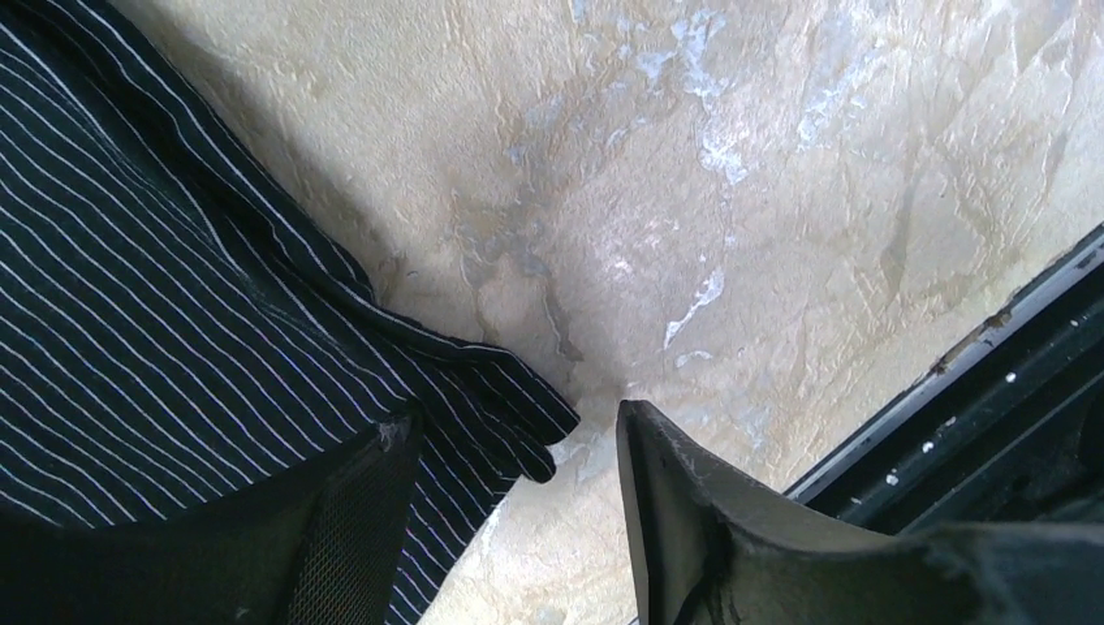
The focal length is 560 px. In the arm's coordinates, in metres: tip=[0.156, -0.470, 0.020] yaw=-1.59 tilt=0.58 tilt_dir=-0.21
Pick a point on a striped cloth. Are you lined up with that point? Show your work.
Striped cloth: pixel (205, 350)
Where the gripper would land: (529, 403)
Offset right in the picture: about -0.081 m
Offset up in the picture: about 0.017 m
Picture right, in the arm's axes = (cos(yaw), sin(yaw)) = (cos(-1.59), sin(-1.59)) = (-0.019, -1.000)
Picture up, in the arm's axes = (-sin(yaw), cos(yaw)) = (1.000, -0.019)
Move = offset right * picture right + offset up * picture up = -0.081 * (-0.019, -1.000) + 0.017 * (1.000, -0.019) = (0.019, 0.081) m
New position = tip + move = (0.156, -0.470) + (0.019, 0.081) = (0.175, -0.389) m
Distance to move = sqrt(0.019^2 + 0.081^2) = 0.083 m
Lined up (within 0.02 m)? 0.083 >= 0.02, so no
